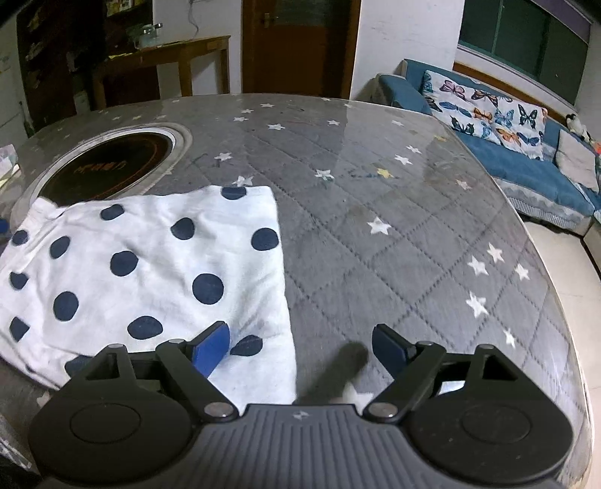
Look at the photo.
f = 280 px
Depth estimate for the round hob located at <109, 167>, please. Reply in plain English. Roughly 0.314 meters.
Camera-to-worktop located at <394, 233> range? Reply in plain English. Maybe 0.234 meters.
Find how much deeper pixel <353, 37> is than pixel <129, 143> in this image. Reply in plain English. That's about 1.128 meters.
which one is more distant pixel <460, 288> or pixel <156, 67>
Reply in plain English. Pixel <156, 67>.
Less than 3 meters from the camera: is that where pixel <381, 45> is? Yes
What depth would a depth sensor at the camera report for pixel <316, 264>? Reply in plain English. Approximately 0.207 meters.
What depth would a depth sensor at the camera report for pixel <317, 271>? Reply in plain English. The camera is 0.202 meters from pixel <317, 271>.
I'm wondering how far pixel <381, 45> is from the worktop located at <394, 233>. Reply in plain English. Looks like 2.071 meters.
